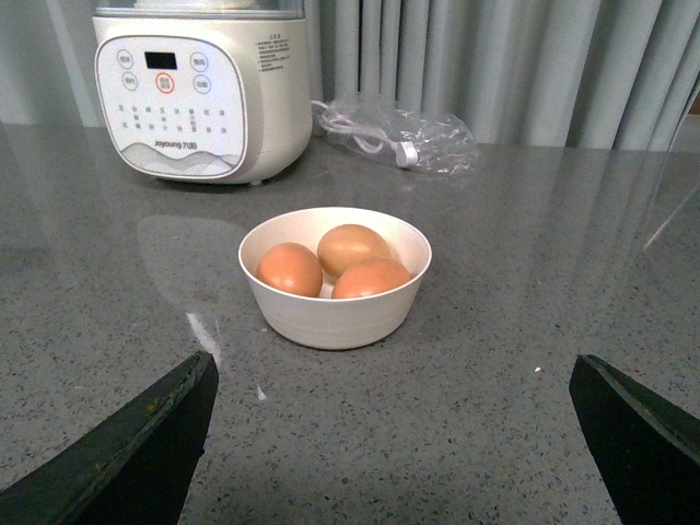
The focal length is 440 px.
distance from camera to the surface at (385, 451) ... 20.1 cm
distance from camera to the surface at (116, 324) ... 27.7 cm
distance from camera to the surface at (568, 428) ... 21.3 cm
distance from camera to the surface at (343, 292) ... 24.6 cm
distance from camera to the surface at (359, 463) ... 19.6 cm
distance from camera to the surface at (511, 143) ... 69.2 cm
